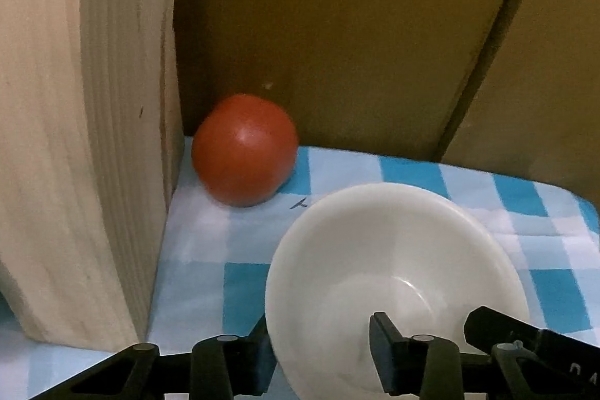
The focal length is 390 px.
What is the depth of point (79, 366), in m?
0.164
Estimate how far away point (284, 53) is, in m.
0.228
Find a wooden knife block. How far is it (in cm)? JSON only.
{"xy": [48, 116], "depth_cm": 8.8}
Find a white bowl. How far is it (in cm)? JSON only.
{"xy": [395, 275], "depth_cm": 18.3}
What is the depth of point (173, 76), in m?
0.191
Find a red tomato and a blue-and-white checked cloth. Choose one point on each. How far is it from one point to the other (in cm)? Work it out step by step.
Red tomato: pixel (243, 149), depth ≈ 20.8 cm
Blue-and-white checked cloth: pixel (557, 255), depth ≈ 29.0 cm
Difference across the image ≈ 25.1 cm
Depth difference = 29.0 - 20.8 = 8.2 cm
Distance = √(difference across the image² + depth difference²) = √(25.1² + 8.2²) = 26.4 cm
